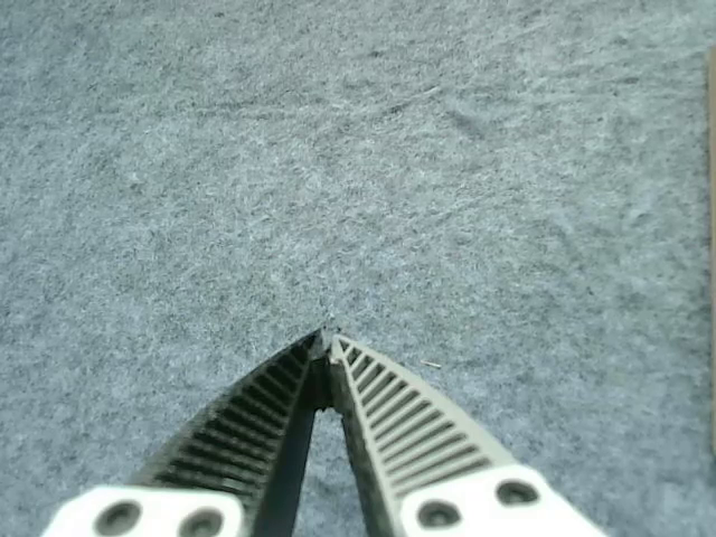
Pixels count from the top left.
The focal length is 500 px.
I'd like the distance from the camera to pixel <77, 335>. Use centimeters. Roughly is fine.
19

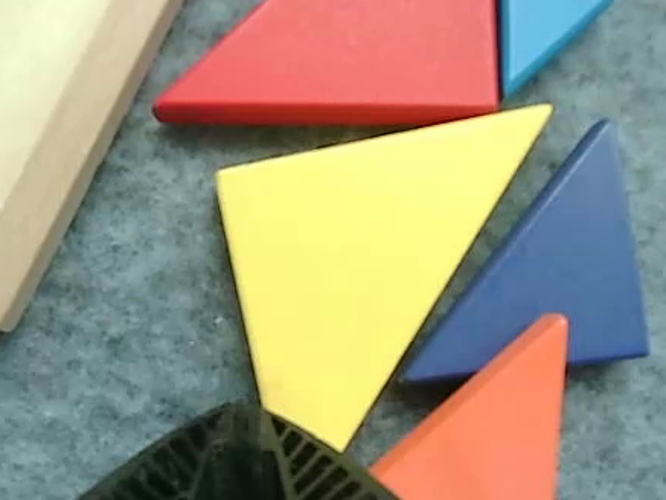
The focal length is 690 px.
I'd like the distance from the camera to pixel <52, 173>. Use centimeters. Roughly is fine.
13

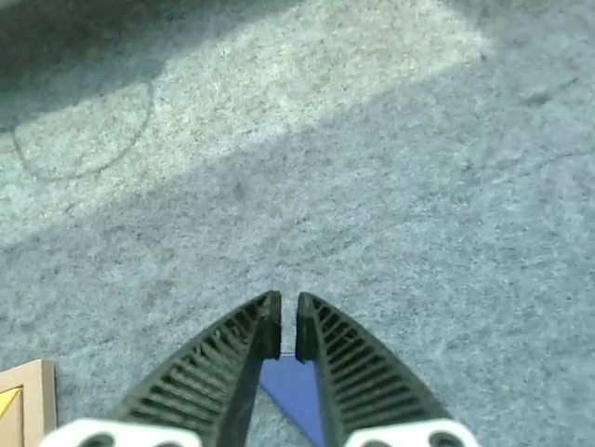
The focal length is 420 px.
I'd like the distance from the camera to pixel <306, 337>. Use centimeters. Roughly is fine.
12

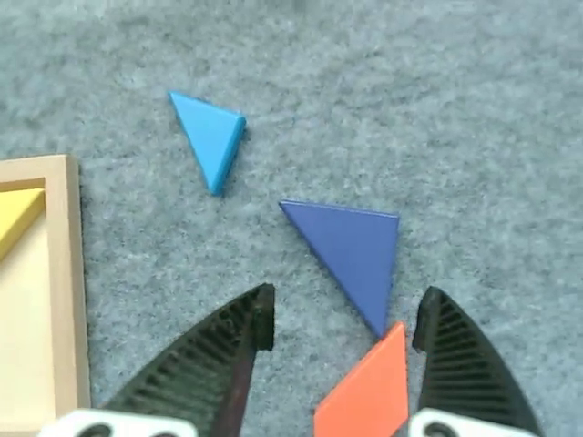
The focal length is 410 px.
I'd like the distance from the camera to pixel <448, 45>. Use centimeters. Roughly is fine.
17

